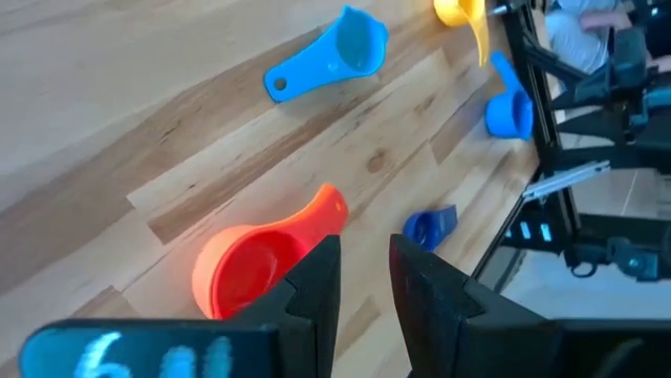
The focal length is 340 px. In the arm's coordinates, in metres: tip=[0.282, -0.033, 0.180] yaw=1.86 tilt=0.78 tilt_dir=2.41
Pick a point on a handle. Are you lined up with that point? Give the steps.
Handle: at (320, 219)
Where the gripper would land if it went straight down: (186, 223)
Offset right in the picture ≈ 0.086 m
Offset up in the picture ≈ 0.002 m
Picture right, in the arm's axes = (cos(yaw), sin(yaw)) = (cos(1.86), sin(1.86)) = (-0.285, 0.958)
Picture up, in the arm's axes = (-sin(yaw), cos(yaw)) = (-0.958, -0.285)
Move = offset right × picture right + offset up × picture up = 0.086 × (-0.285, 0.958) + 0.002 × (-0.958, -0.285) = (-0.026, 0.082) m
Target = tip + move = (0.282, -0.033) + (-0.026, 0.082) = (0.256, 0.049) m
Distance to move = √((-0.026)² + 0.082²) = 0.086 m
Lined up (within 0.02 m)? 0.086 ≥ 0.02, so no
